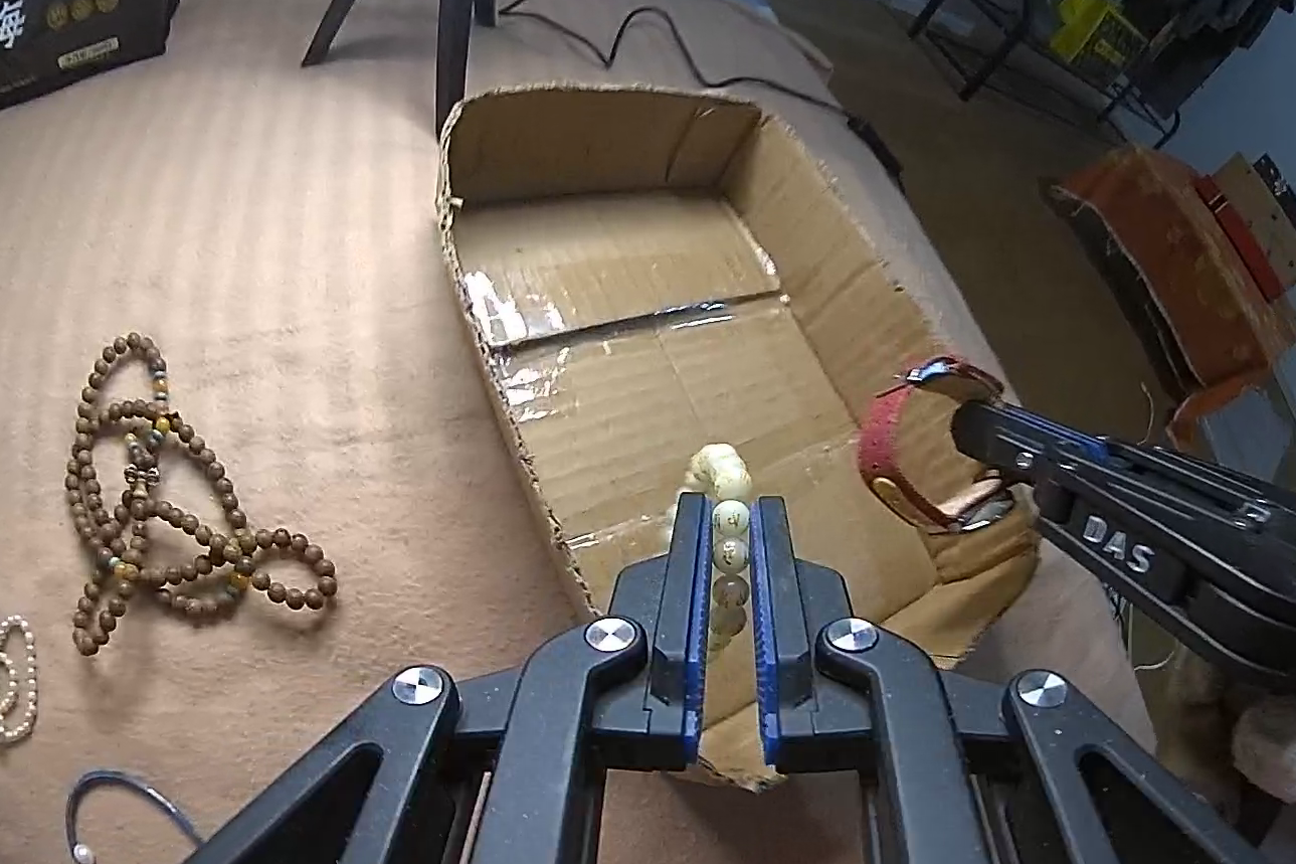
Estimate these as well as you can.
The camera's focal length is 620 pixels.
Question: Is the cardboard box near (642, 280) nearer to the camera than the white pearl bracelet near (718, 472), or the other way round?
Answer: the white pearl bracelet

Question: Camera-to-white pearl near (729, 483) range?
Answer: 12.8 cm

